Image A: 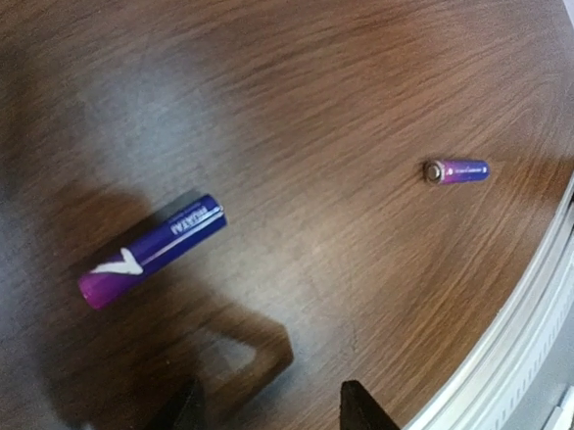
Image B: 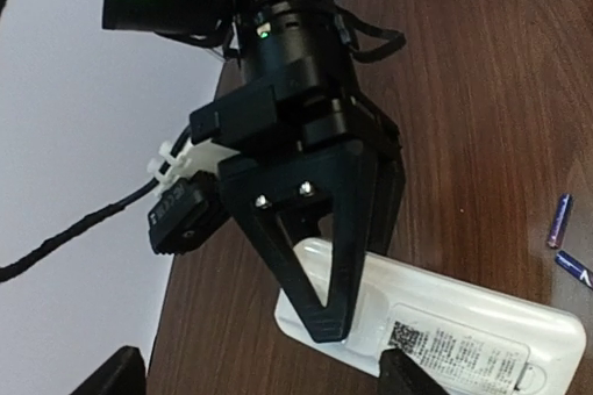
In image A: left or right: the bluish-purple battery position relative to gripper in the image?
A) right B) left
B)
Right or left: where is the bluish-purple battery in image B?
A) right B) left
A)
